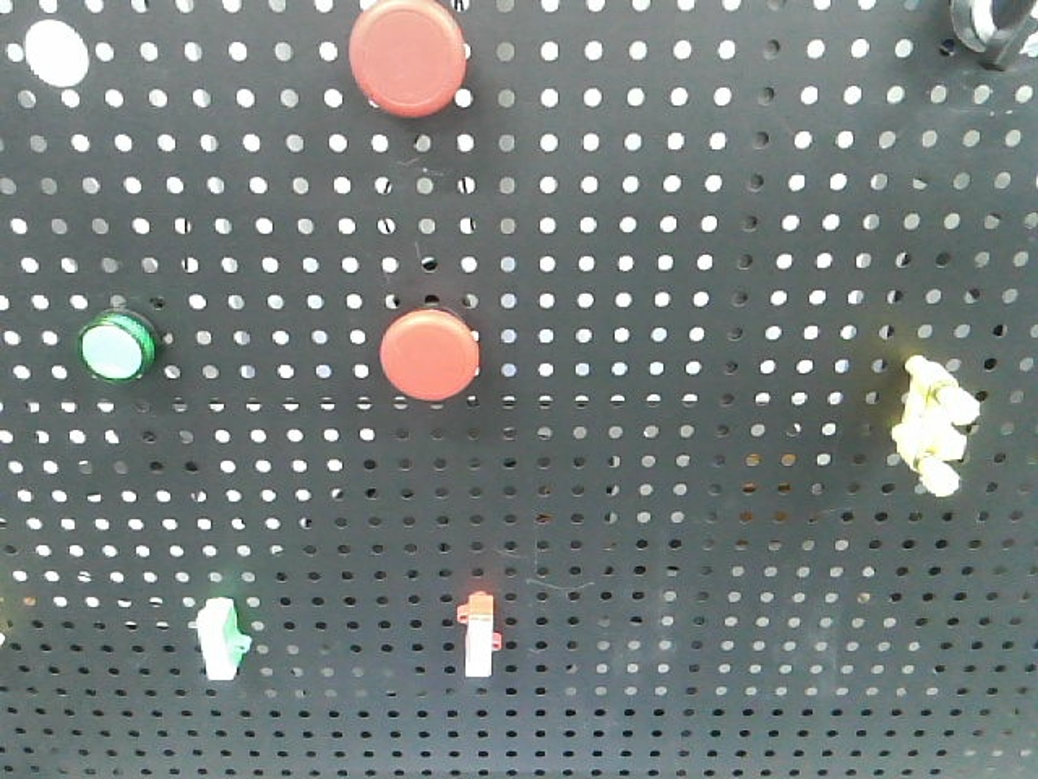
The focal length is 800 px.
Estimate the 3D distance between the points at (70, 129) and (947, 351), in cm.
36.2
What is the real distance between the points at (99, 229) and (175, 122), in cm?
5.5
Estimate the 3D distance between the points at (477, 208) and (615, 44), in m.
0.077
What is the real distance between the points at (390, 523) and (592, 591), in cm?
10.6
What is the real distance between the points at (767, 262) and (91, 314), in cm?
27.7
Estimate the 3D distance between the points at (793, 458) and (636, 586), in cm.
9.9
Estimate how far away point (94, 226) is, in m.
0.312
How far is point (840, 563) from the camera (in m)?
0.389
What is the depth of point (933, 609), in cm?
40.0
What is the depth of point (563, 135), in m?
0.298
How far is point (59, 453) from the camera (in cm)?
35.8
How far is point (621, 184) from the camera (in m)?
0.305
